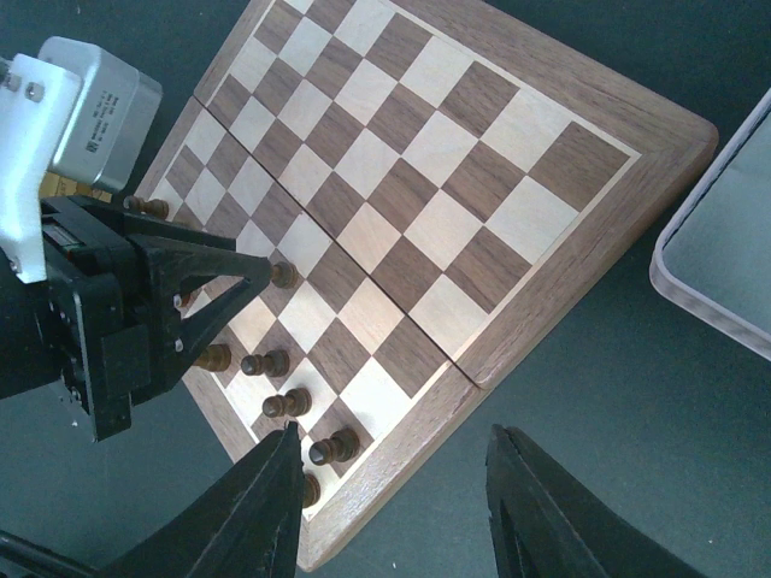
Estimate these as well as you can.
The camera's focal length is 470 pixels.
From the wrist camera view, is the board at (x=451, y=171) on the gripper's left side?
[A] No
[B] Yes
A
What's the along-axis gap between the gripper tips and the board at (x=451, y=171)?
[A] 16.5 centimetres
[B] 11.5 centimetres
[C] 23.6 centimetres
A
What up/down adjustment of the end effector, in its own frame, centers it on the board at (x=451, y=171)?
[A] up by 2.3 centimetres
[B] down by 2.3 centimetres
A
